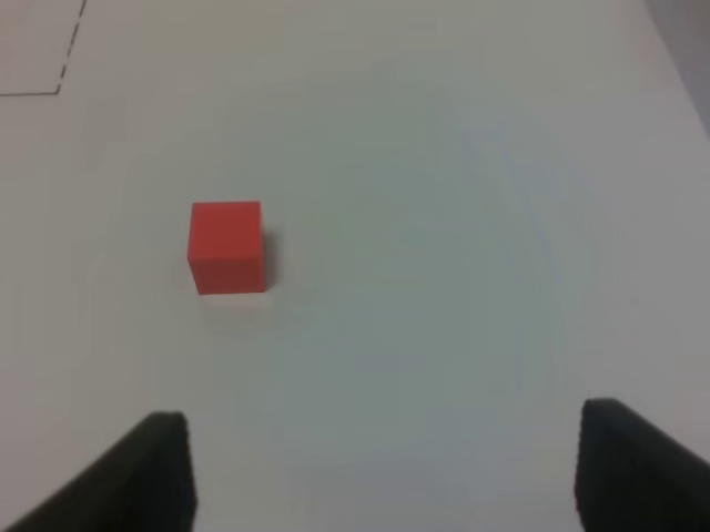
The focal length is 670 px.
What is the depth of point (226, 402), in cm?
36.4
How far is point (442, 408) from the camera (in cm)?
36.2
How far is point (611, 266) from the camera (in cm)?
41.9
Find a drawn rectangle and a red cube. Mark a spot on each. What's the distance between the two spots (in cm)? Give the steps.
Drawn rectangle: at (59, 91), depth ≈ 51.7 cm
Red cube: at (227, 247), depth ≈ 38.1 cm
Offset across the image ≈ 19.8 cm
Depth offset = 51.7 - 38.1 = 13.6 cm
Total distance = √(offset across the image² + depth offset²) = √(19.8² + 13.6²) = 24.0 cm
